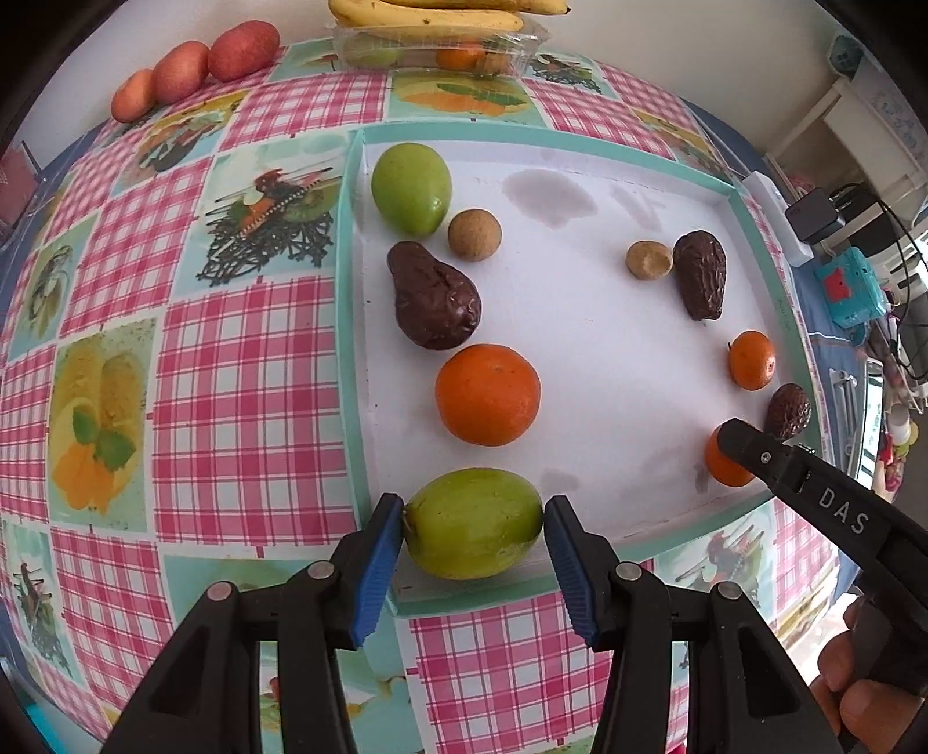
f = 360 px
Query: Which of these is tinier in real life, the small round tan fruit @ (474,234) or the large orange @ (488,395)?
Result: the small round tan fruit
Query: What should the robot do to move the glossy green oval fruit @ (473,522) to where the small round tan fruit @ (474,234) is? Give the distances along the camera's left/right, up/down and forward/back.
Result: 0.1 cm to the right, 11.2 cm up, 4.0 cm forward
